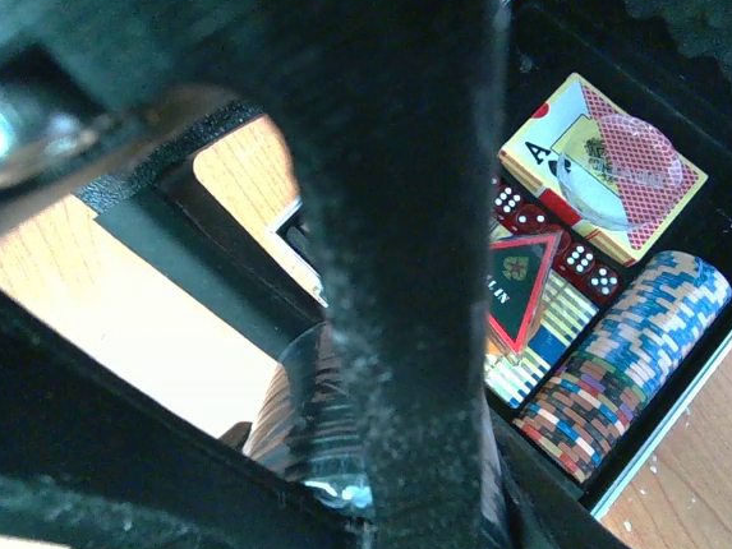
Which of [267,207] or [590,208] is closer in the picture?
[590,208]

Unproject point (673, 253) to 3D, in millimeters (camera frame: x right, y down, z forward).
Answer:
(151, -10, 244)

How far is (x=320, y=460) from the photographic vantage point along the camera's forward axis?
0.07m

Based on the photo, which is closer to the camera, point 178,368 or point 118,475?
point 118,475

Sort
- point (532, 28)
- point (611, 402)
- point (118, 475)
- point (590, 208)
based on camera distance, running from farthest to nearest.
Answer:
point (532, 28)
point (590, 208)
point (611, 402)
point (118, 475)

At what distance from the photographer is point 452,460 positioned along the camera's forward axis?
0.05 m

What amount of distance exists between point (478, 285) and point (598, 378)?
21.8cm

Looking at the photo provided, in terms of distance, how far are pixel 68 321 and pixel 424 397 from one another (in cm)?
28.3

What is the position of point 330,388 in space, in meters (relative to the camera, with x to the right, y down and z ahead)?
(-0.006, 0.018, 0.079)

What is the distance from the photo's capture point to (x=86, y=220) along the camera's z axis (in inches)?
11.16

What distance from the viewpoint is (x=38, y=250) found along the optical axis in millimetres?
279

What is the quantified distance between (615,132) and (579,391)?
137 mm

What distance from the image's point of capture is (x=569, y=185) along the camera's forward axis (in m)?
0.25

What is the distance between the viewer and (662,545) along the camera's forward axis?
248mm

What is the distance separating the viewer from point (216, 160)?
0.29 metres

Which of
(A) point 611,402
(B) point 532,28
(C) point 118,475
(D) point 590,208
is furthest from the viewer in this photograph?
(B) point 532,28

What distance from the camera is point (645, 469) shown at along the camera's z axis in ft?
0.84

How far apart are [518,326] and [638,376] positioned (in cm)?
5.7

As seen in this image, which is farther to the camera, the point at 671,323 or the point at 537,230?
the point at 537,230

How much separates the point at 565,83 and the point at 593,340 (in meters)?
0.14

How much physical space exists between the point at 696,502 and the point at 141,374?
29.6 cm

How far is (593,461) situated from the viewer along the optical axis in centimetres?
21.8

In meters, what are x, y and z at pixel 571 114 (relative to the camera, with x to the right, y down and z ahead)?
(0.110, -0.086, 0.267)
